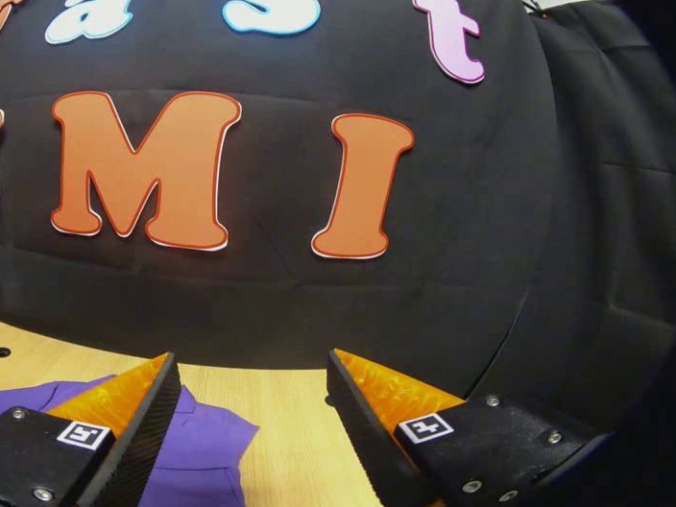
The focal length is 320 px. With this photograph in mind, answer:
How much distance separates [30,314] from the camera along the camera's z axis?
46.6 cm

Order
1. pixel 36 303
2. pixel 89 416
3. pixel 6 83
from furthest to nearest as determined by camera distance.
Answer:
pixel 36 303
pixel 6 83
pixel 89 416

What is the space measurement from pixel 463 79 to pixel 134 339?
1012 mm

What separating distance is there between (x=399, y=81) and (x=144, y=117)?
484 mm

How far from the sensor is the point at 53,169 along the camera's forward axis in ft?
1.196

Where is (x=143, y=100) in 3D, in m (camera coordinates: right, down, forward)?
(-0.310, -0.296, 0.381)

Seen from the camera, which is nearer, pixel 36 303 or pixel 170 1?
pixel 170 1

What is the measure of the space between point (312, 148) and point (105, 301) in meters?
0.558

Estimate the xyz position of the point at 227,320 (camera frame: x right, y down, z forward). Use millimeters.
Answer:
(-228, 166, 614)

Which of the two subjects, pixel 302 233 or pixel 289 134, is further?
pixel 302 233

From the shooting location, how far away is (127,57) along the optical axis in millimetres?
340

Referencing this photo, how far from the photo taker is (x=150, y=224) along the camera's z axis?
0.468 m

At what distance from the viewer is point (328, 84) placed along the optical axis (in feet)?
1.553

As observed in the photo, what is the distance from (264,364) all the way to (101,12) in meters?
0.994

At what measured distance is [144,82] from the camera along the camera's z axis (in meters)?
0.370

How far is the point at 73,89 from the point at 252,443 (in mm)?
841

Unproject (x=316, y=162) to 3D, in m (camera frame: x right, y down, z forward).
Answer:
(-0.033, -0.179, 0.521)

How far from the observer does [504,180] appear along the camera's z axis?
2.211 ft

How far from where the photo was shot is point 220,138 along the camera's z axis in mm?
447

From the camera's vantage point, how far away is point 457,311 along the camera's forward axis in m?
0.785

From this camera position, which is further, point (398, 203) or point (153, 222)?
point (398, 203)

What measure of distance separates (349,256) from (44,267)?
66.2 centimetres

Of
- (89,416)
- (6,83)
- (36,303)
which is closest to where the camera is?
(89,416)
